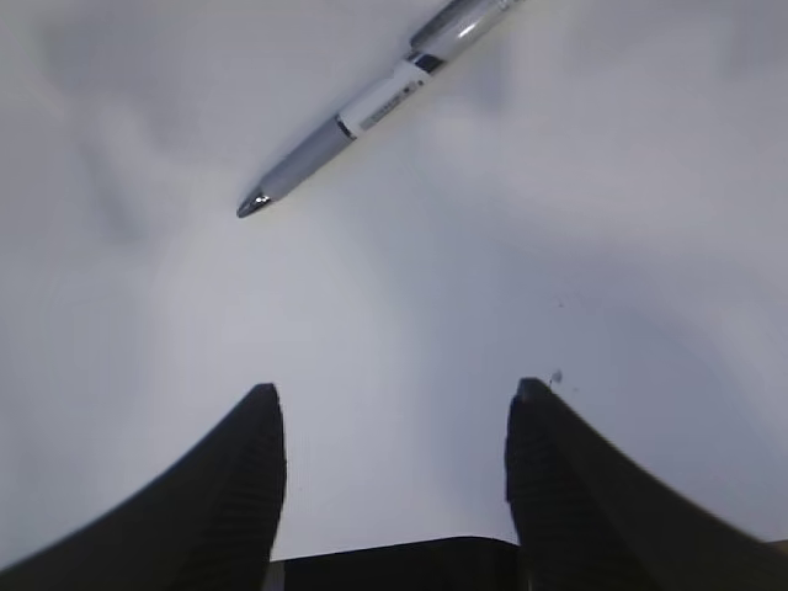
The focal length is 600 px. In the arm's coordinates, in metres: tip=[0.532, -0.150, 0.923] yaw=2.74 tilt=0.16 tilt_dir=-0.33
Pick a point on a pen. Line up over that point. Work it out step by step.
Pen: at (463, 21)
Spot straight below the gripper: (435, 205)
Gap right in the image ~ 0.008 m
Gap up in the image ~ 0.064 m
Image right, in the arm's axes = (cos(yaw), sin(yaw)) = (cos(2.74), sin(2.74)) = (-0.920, 0.391)
Image up, in the arm's axes = (-sin(yaw), cos(yaw)) = (-0.391, -0.920)
Move = gap right * image right + gap up * image up = 0.008 * (-0.920, 0.391) + 0.064 * (-0.391, -0.920) = (-0.032, -0.056) m
New position = tip + move = (0.532, -0.150) + (-0.032, -0.056) = (0.500, -0.206) m
Length of the move = sqrt((-0.032)**2 + (-0.056)**2) = 0.064 m
Already lined up (within 0.02 m)? 0.064 >= 0.02, so no
